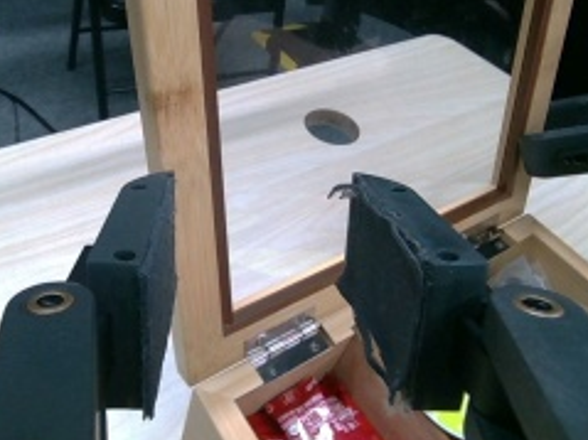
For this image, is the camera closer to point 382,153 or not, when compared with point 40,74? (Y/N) Y
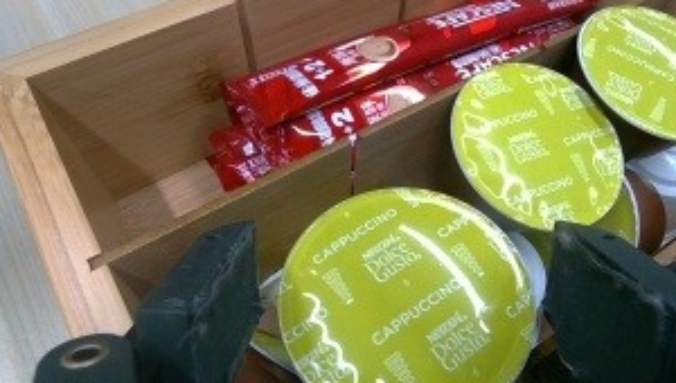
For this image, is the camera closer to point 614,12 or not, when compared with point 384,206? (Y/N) N
